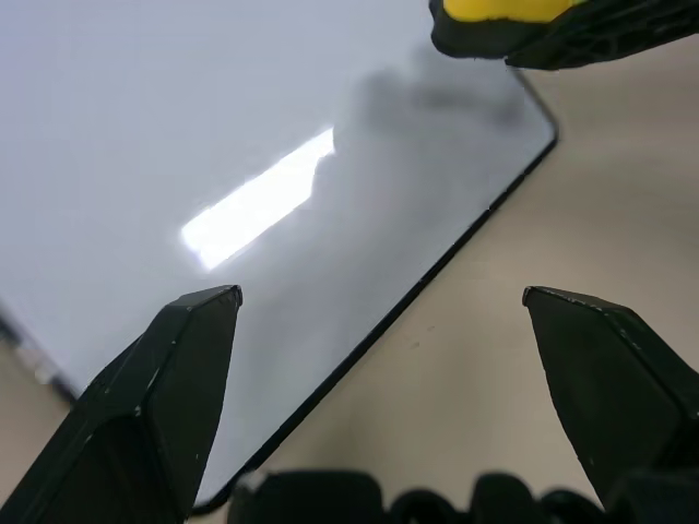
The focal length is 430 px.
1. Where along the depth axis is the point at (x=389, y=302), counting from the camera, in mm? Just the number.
193
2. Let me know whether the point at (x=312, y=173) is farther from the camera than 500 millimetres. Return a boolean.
False
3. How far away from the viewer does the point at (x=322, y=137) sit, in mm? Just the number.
199
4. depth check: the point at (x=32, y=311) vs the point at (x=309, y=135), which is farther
point at (x=309, y=135)
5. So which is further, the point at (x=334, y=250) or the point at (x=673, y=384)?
point at (x=334, y=250)
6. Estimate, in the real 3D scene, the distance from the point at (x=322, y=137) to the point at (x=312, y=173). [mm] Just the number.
20
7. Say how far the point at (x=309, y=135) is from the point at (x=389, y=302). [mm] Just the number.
84
